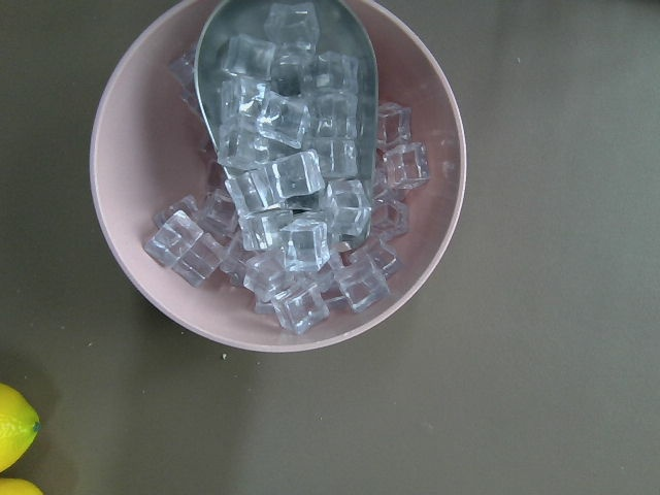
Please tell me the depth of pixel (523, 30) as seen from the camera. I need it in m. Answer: 0.350m
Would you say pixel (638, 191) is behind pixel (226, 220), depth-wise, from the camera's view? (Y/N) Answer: Y
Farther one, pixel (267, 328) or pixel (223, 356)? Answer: pixel (223, 356)
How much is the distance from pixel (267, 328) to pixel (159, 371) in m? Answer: 0.122m
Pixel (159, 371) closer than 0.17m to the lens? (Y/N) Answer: N
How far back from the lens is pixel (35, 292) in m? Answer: 0.351m
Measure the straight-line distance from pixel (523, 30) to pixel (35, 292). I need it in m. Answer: 0.408m
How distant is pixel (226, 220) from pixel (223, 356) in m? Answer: 0.112m
